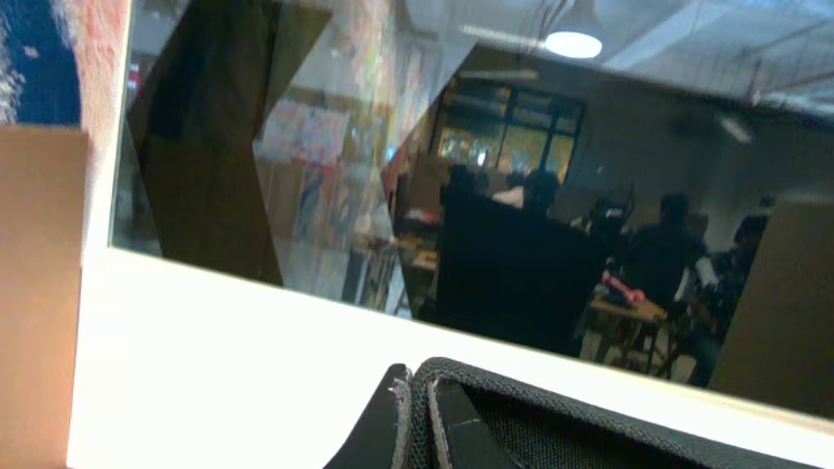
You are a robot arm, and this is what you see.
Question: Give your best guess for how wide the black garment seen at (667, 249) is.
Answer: 85 millimetres, roughly.

